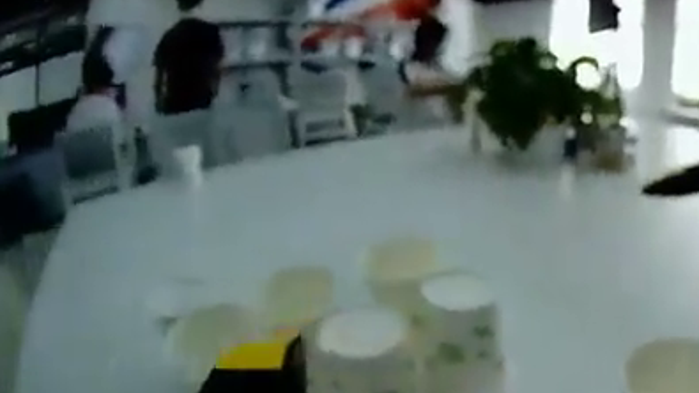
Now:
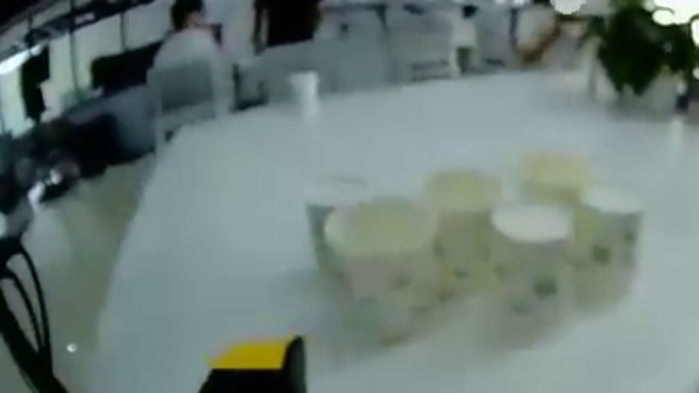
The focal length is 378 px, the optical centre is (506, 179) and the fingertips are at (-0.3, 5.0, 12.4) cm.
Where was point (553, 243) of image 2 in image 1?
[383, 355]
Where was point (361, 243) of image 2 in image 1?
[194, 362]
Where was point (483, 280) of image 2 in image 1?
[327, 390]
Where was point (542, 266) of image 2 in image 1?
[376, 379]
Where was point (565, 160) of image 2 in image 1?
[417, 244]
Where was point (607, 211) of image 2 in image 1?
[453, 307]
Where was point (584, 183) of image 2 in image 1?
[431, 274]
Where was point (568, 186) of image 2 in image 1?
[414, 279]
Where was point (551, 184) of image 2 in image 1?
[396, 279]
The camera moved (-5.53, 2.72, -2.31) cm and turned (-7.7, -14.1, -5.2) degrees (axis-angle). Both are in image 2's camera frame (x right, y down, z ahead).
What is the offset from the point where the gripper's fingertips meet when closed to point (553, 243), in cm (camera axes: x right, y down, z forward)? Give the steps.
Same point in image 1: (383, 355)
Lens distortion: too large to triangulate
Estimated depth: about 21.9 cm
Right of the camera = (x - centre x) * depth / focal length = (553 - 506) * 21.9 / 378 = 2.7 cm
Down from the camera = (y - centre y) * depth / focal length = (243 - 179) * 21.9 / 378 = 3.7 cm
From the fingertips = (right, down, depth) - fingertips = (2.7, 3.7, 21.9) - (-0.3, 5.0, 12.4) = (3.0, -1.3, 9.5) cm
Between the fingers? no
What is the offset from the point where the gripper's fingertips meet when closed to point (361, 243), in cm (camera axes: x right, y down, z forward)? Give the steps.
Same point in image 1: (194, 362)
Lens distortion: too large to triangulate
Estimated depth: about 21.1 cm
Right of the camera: about -8.6 cm
Down from the camera: about 3.8 cm
From the fingertips = (right, down, depth) - fingertips = (-8.6, 3.8, 21.1) - (-0.3, 5.0, 12.4) = (-8.3, -1.2, 8.7) cm
Between the fingers? no
